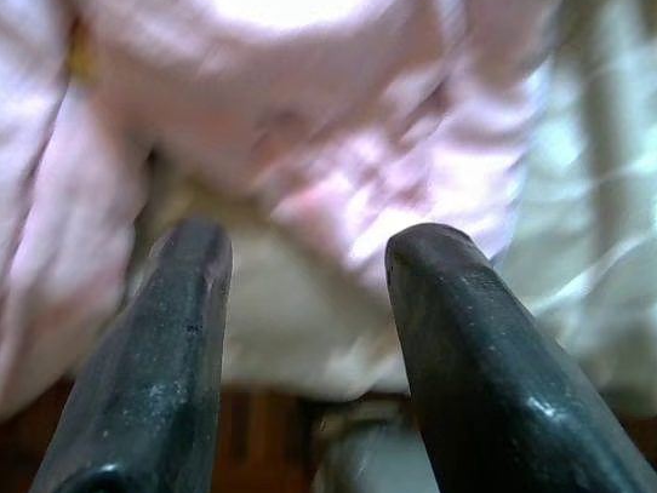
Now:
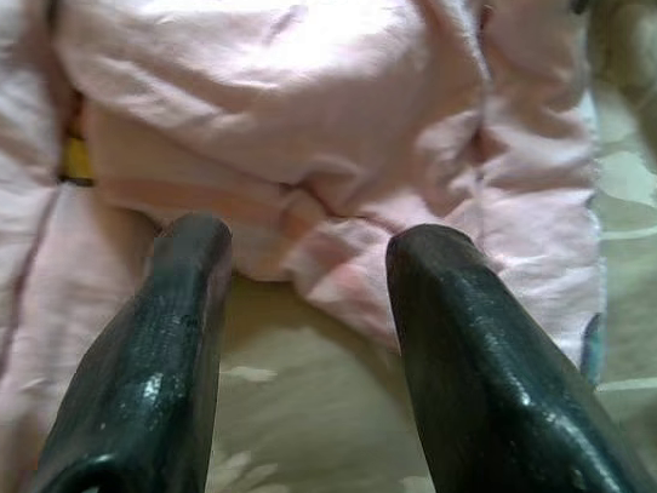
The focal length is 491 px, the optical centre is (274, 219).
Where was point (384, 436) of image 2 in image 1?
[318, 327]
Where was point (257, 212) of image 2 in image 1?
[235, 141]
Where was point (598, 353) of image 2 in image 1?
hidden
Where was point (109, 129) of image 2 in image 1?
[110, 59]
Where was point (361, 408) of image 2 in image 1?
[303, 305]
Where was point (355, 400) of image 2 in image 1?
[299, 298]
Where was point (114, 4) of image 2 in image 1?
out of view
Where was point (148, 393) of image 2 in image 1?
on the gripper
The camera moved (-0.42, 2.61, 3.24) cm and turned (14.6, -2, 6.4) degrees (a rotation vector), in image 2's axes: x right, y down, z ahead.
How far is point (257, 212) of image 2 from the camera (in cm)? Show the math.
Match in image 1: (235, 141)
Lens distortion: small
Without the rotation = (235, 141) rotated by (-14.6, 2, -6.4) degrees = (251, 271)
Disparity in y = 271 − 212 = 59 px
Pixels from centre = 271 − 219 = 52 px
Depth = (focal length × move down − pixels from centre × move ahead) ÷ disparity = (491 × 2.61 − 52 × 3.24) ÷ 59 = (1281.51 − 168.48) ÷ 59 = 1113.03 ÷ 59 = 18.9 cm
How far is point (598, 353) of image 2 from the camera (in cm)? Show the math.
Match in image 1: hidden, so can't triangulate
Estimated depth ≈ 18.9 cm
